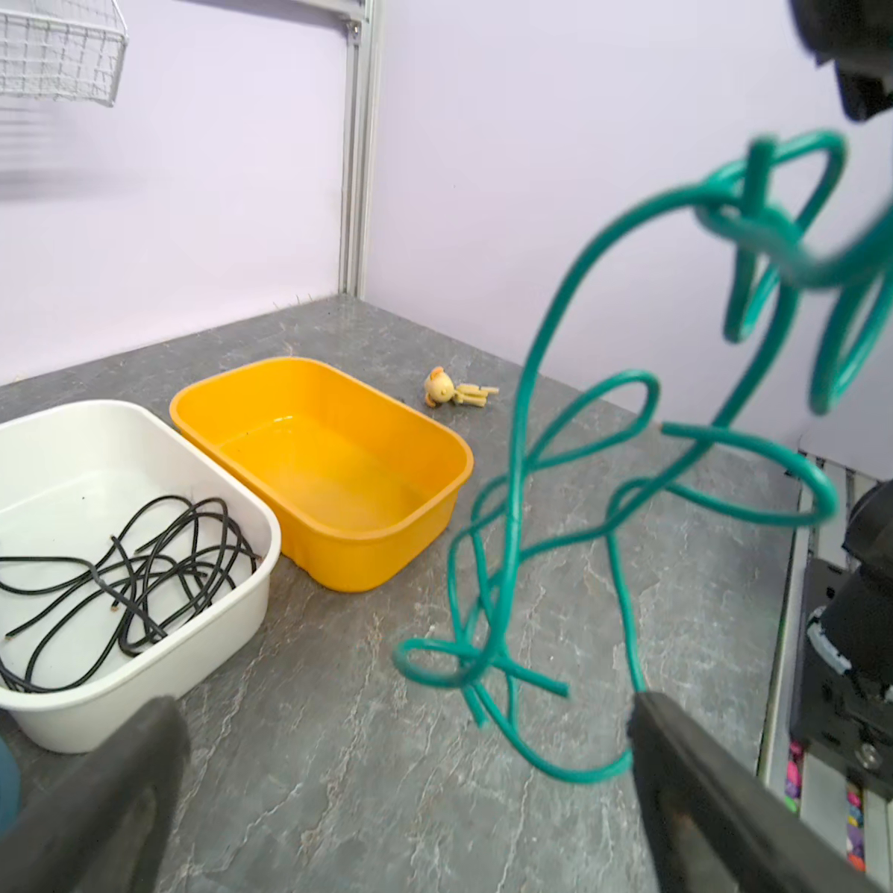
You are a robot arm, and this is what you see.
Prompt: Scanning this image right to left, as in Arabic, would you reach the white bin at (x=40, y=483) after or before the centre?
Response: after

Prompt: Sharing only one half of the picture, right or left, which half would mostly leave out the white bin at (x=40, y=483)?
Response: right

